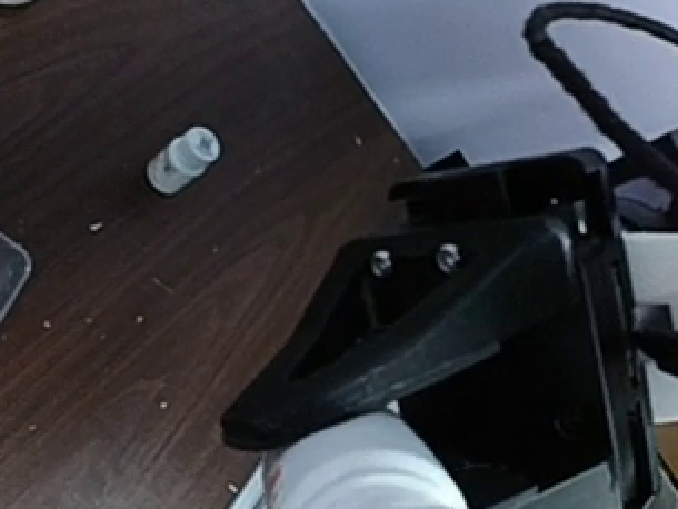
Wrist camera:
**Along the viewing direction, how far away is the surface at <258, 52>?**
646 mm.

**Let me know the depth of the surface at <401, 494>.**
103 mm.

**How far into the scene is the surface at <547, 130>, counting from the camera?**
749 mm.

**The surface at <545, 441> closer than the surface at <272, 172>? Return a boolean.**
True

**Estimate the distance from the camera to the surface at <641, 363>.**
182 mm.

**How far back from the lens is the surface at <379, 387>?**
139 mm.

